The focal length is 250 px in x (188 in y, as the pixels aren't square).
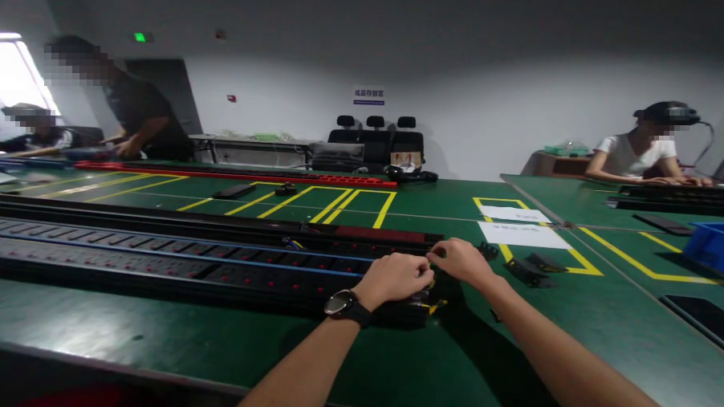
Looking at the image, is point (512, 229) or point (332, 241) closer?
point (332, 241)

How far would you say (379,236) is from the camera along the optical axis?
59.5 cm

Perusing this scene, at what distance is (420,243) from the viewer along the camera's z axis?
56.6 cm

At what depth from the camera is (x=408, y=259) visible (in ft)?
1.368

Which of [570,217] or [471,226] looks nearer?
[471,226]

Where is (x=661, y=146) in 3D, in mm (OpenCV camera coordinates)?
(1810, -451, 1273)

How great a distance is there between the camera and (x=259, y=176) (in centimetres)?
125.3

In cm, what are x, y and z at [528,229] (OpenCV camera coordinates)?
(51.1, 10.8, 72.3)

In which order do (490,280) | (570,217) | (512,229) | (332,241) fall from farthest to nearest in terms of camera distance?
(570,217) → (512,229) → (332,241) → (490,280)

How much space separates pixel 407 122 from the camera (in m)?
2.874

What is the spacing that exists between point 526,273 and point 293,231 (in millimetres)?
536

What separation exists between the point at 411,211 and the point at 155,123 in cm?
192.2

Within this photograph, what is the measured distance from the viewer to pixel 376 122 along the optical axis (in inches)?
119.19

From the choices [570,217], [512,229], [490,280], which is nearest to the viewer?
[490,280]

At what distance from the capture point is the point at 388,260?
1.384 feet

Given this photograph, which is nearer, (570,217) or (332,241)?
(332,241)

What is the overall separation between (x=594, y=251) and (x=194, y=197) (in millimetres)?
1323

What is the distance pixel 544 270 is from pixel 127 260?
836 mm

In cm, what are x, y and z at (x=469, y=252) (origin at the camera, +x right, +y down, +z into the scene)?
(19.6, 11.7, 44.4)

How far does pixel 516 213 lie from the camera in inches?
32.77

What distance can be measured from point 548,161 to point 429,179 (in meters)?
2.423

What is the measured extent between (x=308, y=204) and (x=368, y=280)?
58.7cm

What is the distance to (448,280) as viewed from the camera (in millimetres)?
474
